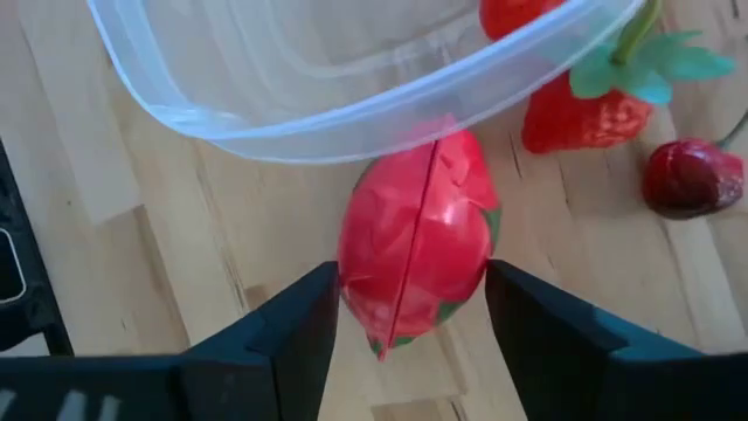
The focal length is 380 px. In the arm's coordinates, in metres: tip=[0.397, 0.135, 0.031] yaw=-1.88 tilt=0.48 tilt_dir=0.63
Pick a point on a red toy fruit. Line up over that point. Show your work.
Red toy fruit: pixel (416, 239)
Spot straight below the gripper: (413, 278)
Offset right in the picture: about 0.005 m
Offset up in the picture: about 0.013 m
Picture right, in the arm's axes = (cos(yaw), sin(yaw)) = (cos(-1.88), sin(-1.88)) = (-0.304, -0.953)
Picture up, in the arm's axes = (-sin(yaw), cos(yaw)) = (0.953, -0.304)
Move = offset right * picture right + offset up * picture up = 0.005 * (-0.304, -0.953) + 0.013 * (0.953, -0.304) = (0.011, -0.009) m
Target = tip + move = (0.397, 0.135) + (0.011, -0.009) = (0.408, 0.126) m
Length of the move = sqrt(0.011^2 + (-0.009)^2) = 0.014 m
Lined up to begin with (within 0.02 m)? 0.014 < 0.02, so yes
